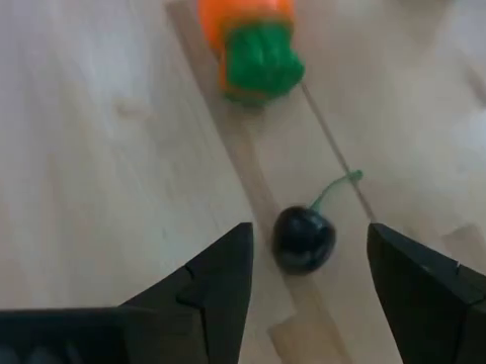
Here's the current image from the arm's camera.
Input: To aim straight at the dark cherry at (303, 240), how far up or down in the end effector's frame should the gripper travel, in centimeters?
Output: down: 0.4 cm
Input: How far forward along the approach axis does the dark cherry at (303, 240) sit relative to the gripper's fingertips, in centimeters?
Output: 0.6 cm
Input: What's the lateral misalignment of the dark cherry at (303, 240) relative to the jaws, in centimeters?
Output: left: 0.5 cm
